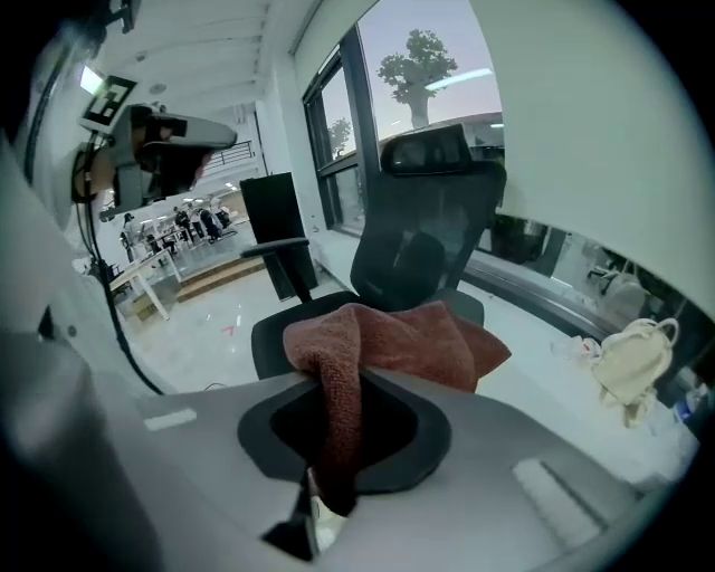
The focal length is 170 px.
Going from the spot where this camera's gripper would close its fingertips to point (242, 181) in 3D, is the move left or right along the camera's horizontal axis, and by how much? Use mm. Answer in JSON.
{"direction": "left", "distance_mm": 792}

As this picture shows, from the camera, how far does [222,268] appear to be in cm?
225.4

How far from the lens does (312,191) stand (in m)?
1.738

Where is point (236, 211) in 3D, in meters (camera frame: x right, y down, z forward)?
(-3.674, -2.170, 4.378)

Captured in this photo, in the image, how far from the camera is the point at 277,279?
1.423 meters

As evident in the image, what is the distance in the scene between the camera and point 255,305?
1555 millimetres

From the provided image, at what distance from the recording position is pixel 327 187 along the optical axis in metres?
1.799

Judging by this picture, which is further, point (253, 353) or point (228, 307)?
point (228, 307)

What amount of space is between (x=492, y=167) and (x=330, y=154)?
1561 millimetres

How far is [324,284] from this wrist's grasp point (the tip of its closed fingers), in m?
1.631

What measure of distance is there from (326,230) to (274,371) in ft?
5.946

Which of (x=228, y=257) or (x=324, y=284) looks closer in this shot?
(x=324, y=284)

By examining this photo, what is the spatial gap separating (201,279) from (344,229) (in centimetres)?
240.1

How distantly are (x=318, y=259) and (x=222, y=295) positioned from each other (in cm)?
133.7

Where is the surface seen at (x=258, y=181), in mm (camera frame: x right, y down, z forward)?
(-703, -732, 1028)

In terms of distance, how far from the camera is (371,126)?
86.3 centimetres

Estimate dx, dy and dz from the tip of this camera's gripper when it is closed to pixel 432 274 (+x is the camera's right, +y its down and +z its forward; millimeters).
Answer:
(242, -75, 374)

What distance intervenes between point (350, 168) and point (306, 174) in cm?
61.5

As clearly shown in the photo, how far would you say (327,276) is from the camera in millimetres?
1833

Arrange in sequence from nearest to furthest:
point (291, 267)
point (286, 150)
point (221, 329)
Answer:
point (291, 267) → point (221, 329) → point (286, 150)

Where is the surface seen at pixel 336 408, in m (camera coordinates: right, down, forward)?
(-0.010, 0.071, 0.081)

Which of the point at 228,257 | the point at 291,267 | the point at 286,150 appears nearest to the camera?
the point at 291,267

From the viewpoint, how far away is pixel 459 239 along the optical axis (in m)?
0.429

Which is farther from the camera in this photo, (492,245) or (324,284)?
(324,284)

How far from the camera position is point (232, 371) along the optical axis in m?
0.922

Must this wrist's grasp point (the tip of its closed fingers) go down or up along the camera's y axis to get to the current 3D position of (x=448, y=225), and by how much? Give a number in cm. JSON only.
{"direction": "up", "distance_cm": 22.4}

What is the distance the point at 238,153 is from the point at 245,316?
760.0 cm
